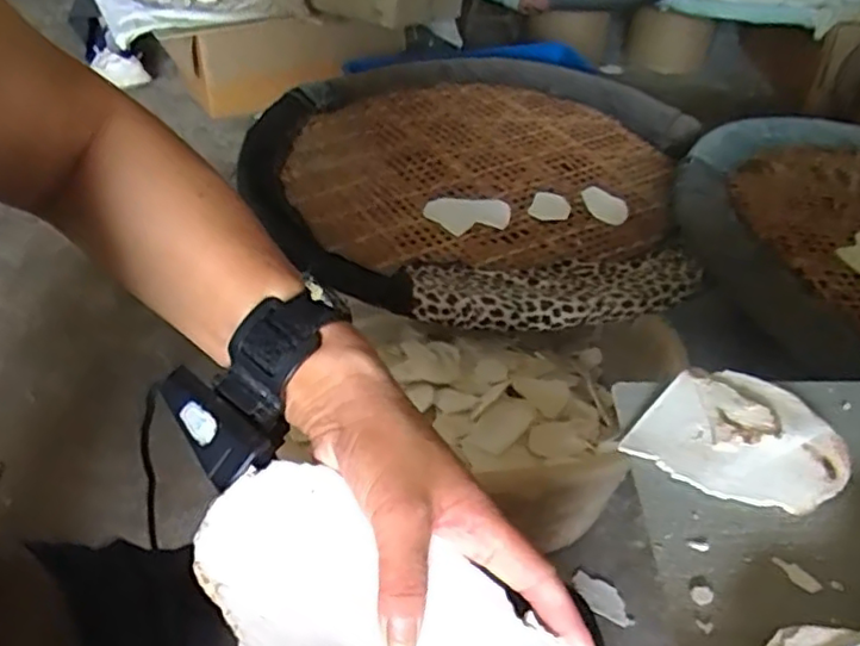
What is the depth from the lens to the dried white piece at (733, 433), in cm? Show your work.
Opposite edges: (656, 398), (845, 487)
True size across the view ≈ 14.3 cm
Apparent size = √((845 − 656)² + (487 − 398)²) = 209 px
Focal length ≈ 720 px
Distance from the camera = focal length × true size ÷ apparent size = 720 × 14.3 ÷ 209 = 49.3 cm
